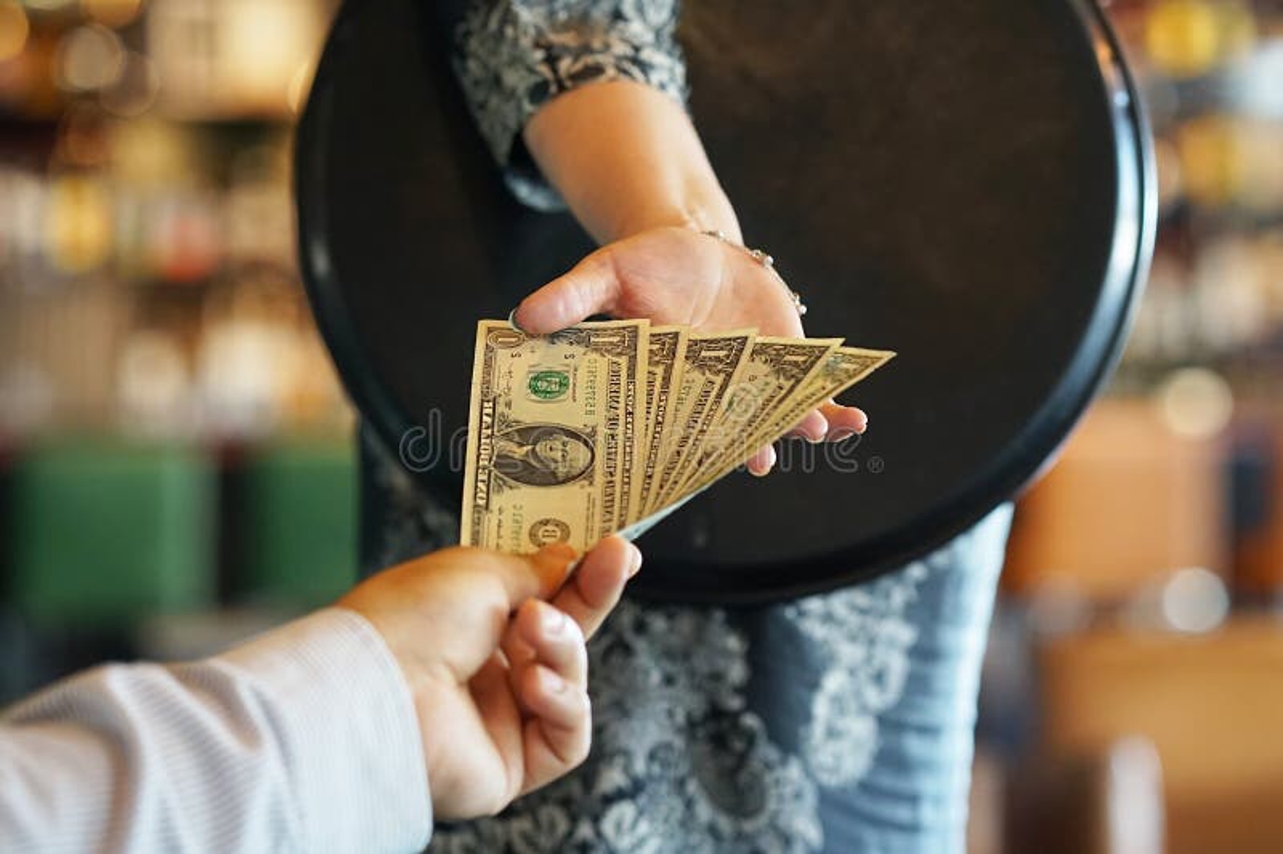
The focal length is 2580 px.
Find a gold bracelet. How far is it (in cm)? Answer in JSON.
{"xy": [764, 263], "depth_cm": 123.3}
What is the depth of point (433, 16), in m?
1.40
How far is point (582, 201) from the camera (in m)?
1.30
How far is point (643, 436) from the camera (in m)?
1.17
